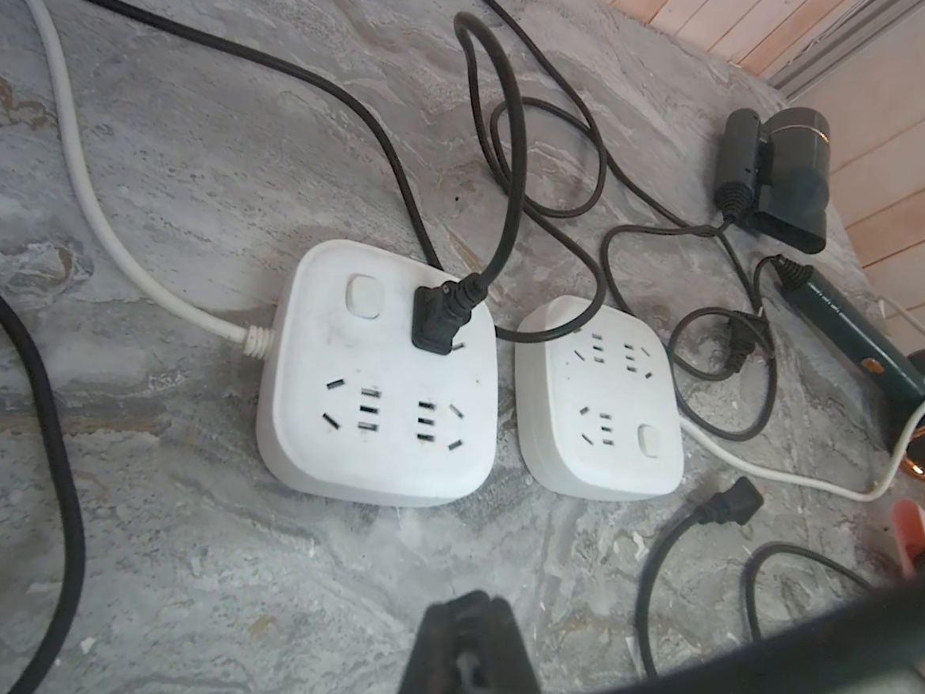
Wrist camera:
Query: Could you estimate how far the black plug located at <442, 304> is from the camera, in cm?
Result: 21.4 centimeters
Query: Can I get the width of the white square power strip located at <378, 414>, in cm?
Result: 9.6 centimeters
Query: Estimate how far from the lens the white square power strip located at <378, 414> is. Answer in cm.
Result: 20.5 centimeters
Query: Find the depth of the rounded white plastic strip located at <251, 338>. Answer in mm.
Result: 198 millimeters
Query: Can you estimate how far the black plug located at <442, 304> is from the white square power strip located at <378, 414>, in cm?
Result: 4.7 centimeters
